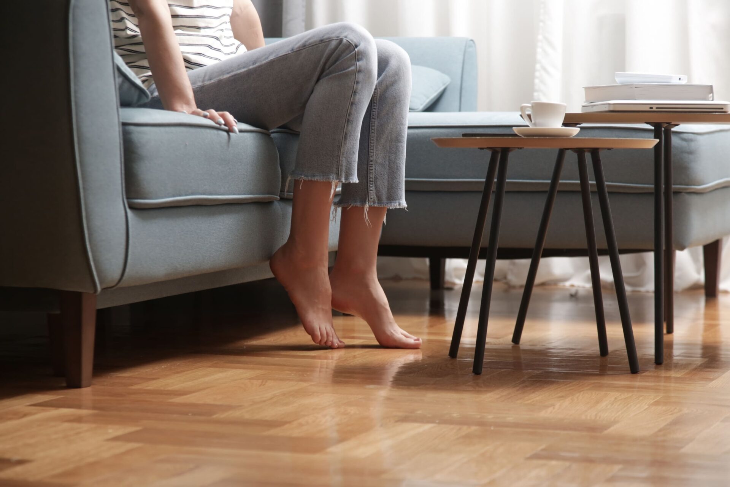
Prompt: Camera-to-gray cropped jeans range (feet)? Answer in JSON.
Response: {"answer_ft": 9.0}

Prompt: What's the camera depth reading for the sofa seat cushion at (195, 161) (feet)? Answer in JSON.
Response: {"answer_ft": 8.5}

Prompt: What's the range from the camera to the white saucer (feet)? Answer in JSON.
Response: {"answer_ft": 8.4}

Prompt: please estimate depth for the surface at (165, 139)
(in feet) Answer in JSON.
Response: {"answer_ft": 8.2}

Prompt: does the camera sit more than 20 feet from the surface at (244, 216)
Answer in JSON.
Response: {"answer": false}

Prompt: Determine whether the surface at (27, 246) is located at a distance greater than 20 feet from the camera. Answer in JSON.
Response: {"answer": false}

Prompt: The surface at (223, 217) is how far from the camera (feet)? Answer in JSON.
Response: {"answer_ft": 8.9}

